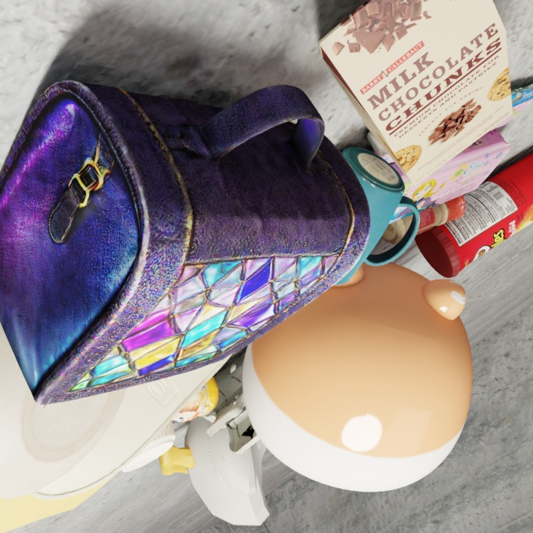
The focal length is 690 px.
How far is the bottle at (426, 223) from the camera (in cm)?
81.2
